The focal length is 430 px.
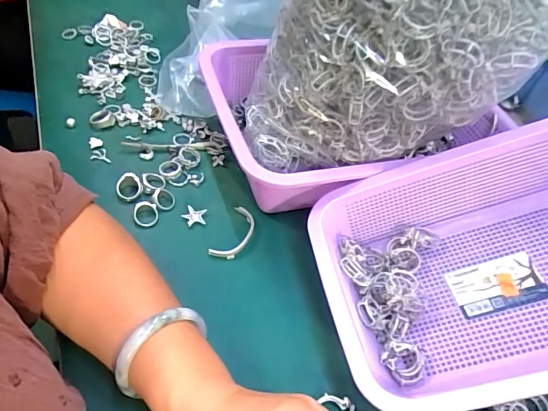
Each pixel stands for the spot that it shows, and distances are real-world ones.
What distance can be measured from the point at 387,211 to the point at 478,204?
0.08 metres

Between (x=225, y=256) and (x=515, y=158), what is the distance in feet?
0.86

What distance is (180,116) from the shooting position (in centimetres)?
49.9

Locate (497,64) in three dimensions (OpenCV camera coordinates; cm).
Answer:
(15.3, -9.6, 31.6)

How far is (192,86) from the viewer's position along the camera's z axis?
0.52 m

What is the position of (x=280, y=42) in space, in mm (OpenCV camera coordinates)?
(4, -142, 387)

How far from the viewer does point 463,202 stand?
40.1 centimetres

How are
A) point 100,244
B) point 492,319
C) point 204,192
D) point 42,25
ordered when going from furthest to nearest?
point 42,25 > point 204,192 > point 492,319 > point 100,244

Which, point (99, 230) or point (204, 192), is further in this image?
point (204, 192)

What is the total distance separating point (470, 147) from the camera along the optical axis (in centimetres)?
37.4

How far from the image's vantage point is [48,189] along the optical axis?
0.26 metres

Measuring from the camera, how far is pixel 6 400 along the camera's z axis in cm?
17.9

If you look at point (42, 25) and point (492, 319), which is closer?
point (492, 319)

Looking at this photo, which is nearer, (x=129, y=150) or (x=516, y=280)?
(x=516, y=280)

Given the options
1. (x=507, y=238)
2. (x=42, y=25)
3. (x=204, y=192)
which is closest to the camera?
(x=507, y=238)

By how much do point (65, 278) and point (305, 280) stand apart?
206 mm

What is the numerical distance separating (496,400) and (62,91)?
20.44 inches

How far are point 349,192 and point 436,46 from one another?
12.8 cm

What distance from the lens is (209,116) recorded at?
1.654 feet

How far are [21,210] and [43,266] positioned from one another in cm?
3.7

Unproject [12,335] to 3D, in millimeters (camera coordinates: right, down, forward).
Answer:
(-139, 69, 211)

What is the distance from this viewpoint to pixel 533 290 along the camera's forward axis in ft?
1.17

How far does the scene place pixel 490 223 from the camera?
1.326ft
